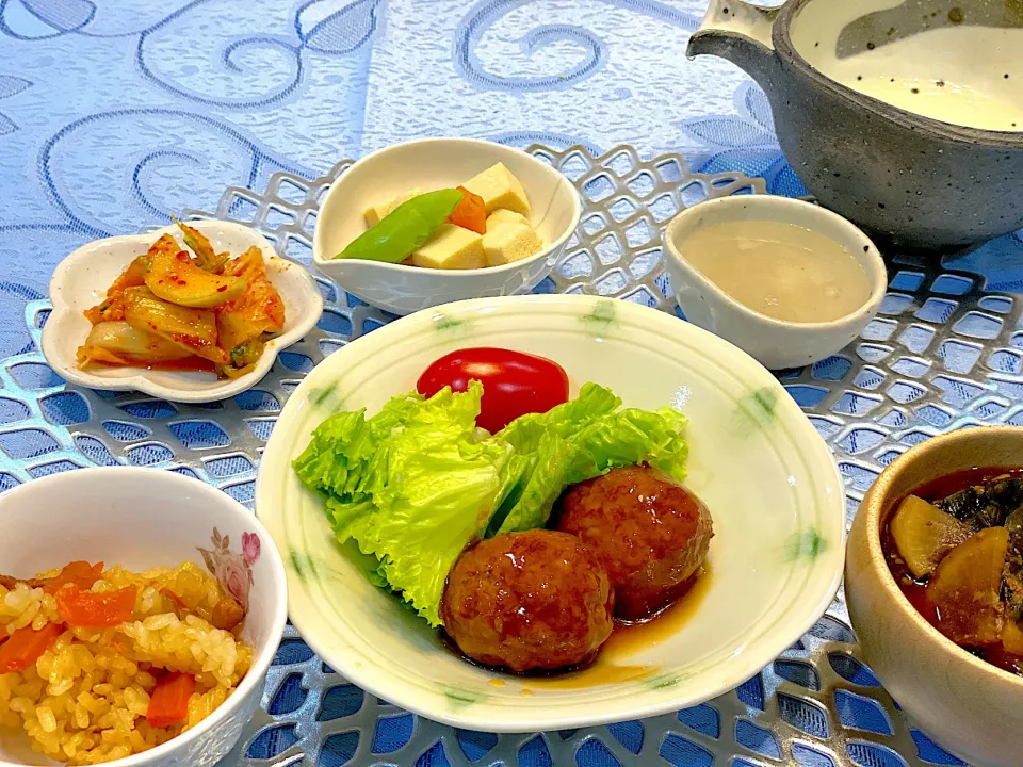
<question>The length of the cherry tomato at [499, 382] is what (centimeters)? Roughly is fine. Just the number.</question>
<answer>5</answer>
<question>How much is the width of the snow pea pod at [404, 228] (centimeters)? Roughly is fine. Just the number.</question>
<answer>2</answer>
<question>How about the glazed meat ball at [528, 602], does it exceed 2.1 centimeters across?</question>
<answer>Yes.</answer>
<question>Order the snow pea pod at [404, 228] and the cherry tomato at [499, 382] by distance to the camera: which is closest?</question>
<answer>cherry tomato</answer>
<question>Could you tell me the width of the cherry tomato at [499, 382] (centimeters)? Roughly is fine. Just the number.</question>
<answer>3</answer>
